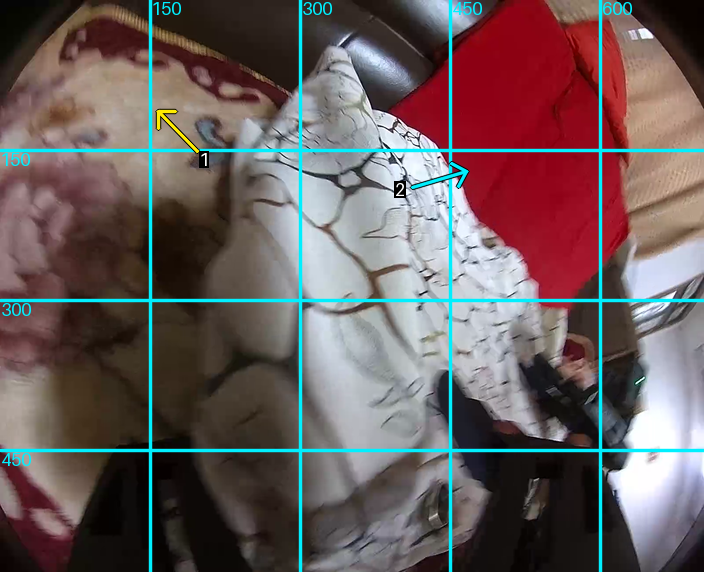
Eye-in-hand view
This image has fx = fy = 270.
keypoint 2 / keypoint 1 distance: 43.7 centimeters
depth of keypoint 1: 14.2 centimeters
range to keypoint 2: 38.4 centimeters
